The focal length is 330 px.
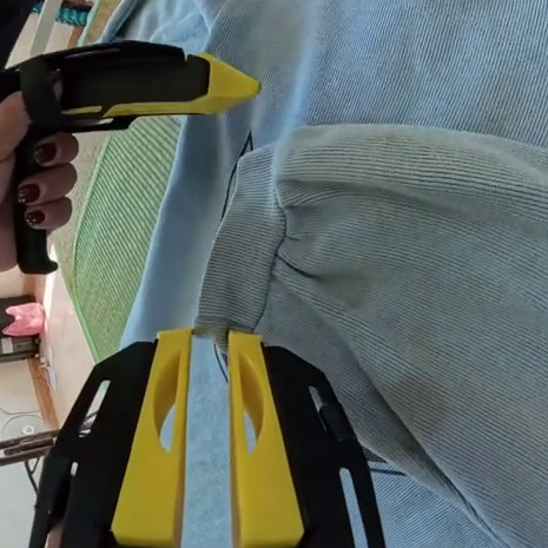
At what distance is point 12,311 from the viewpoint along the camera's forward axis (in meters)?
2.831

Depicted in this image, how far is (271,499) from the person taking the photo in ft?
0.195

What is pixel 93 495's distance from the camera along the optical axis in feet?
0.165

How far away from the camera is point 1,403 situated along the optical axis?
259.2 centimetres

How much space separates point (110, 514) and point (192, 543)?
1.207ft

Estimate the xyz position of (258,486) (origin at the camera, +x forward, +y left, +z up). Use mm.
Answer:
(62, 2, -46)

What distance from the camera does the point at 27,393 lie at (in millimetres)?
2891

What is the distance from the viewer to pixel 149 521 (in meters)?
0.049

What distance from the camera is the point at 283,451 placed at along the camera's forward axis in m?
0.071

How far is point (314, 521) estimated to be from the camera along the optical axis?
56mm

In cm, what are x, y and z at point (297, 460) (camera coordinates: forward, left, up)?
(7.0, -0.7, -4.3)

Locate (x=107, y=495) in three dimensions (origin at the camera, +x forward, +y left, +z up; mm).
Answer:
(51, 34, -46)

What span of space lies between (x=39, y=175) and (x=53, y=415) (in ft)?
12.775

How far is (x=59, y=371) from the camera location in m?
2.671
